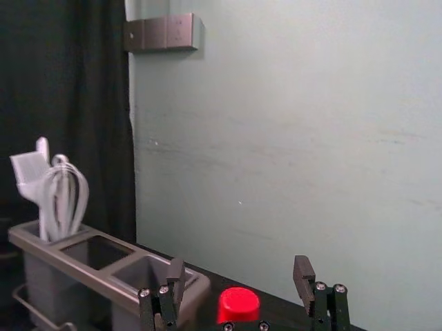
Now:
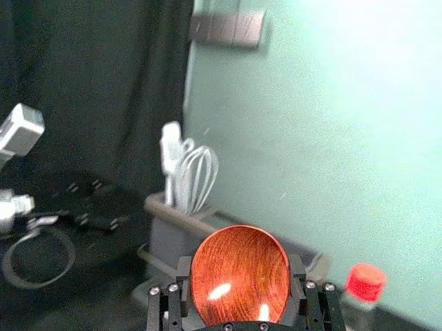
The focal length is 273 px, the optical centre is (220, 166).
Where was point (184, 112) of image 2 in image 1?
[131, 124]
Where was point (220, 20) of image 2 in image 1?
[152, 24]
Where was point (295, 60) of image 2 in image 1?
[231, 56]
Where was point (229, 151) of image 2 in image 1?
[181, 160]
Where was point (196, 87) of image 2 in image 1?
[140, 98]
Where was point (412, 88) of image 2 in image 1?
[350, 70]
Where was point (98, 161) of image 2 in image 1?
hidden
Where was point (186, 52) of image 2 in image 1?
[124, 63]
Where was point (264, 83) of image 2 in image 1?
[204, 84]
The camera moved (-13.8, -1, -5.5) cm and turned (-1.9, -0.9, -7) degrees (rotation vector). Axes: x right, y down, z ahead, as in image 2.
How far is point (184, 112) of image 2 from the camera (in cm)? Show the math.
Same point in image 1: (131, 124)
Lens distortion: small
Without the rotation = (131, 124) rotated by (1.9, 0.9, 7) degrees = (141, 105)
Parallax in x = 141 − 184 = -43 px
Pixels from centre = 141 − 220 = -79 px
Depth = (focal length × move right − pixels from centre × move ahead) ÷ parallax = (273 × (-13.8) − (-79) × (-5.5)) ÷ (-43) = (-3767.4 − 434.5) ÷ (-43) = -4201.9 ÷ (-43) = 97.7 cm
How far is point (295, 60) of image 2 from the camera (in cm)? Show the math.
Same point in image 1: (231, 56)
Lens distortion: small
Without the rotation = (231, 56) rotated by (1.9, 0.9, 7) degrees = (250, 48)
Parallax in x = 250 − 295 = -45 px
Pixels from centre = 250 − 220 = 30 px
Depth = (focal length × move right − pixels from centre × move ahead) ÷ parallax = (273 × (-13.8) − 30 × (-5.5)) ÷ (-45) = (-3767.4 − (-165)) ÷ (-45) = -3602.4 ÷ (-45) = 80.1 cm
